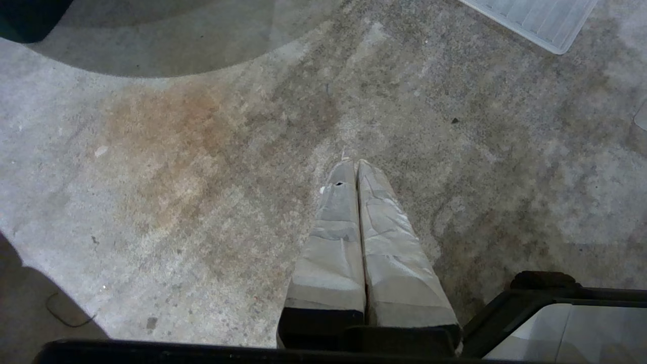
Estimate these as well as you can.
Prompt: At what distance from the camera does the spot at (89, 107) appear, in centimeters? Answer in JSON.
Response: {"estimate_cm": 65.7}

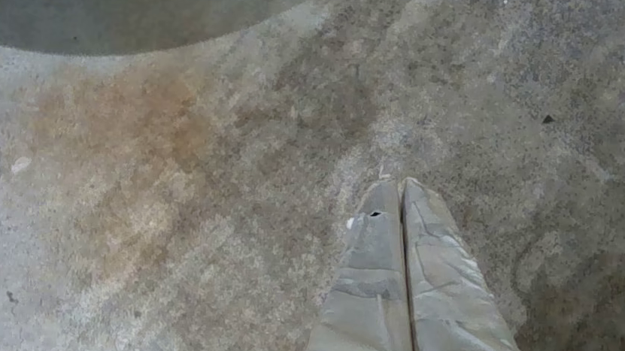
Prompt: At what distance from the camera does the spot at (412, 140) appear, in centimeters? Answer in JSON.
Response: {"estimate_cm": 62.8}

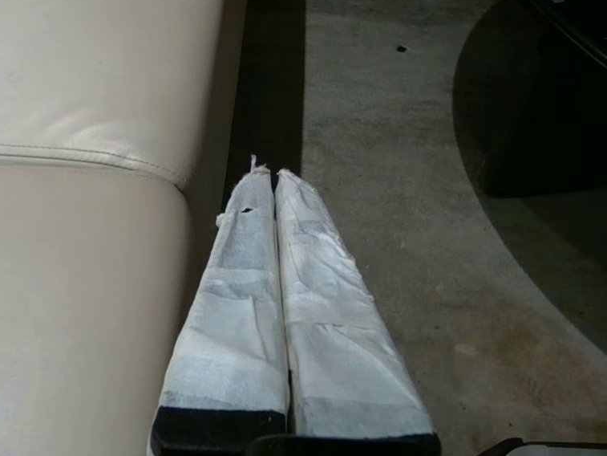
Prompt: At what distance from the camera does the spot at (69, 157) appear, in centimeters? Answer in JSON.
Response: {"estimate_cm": 35.2}

